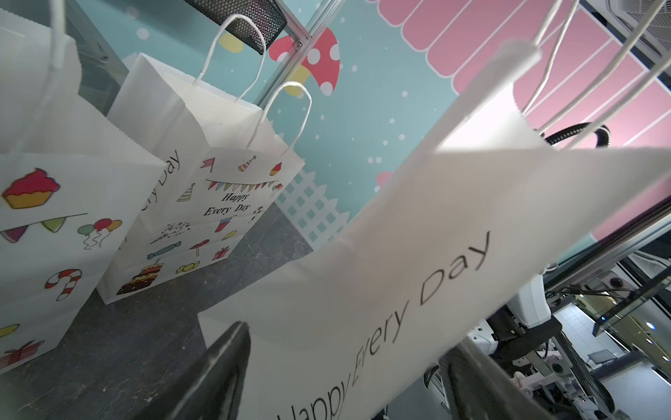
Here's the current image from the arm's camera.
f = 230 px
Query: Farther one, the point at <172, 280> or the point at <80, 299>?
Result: the point at <172, 280>
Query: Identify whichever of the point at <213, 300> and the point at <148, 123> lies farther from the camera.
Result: the point at <213, 300>
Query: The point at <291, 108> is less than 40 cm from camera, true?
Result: no
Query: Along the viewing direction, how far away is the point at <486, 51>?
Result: around 64.0 cm
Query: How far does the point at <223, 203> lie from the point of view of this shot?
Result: around 33.8 cm
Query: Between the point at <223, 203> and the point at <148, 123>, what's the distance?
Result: around 12.2 cm
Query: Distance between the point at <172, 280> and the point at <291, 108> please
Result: around 62.5 cm
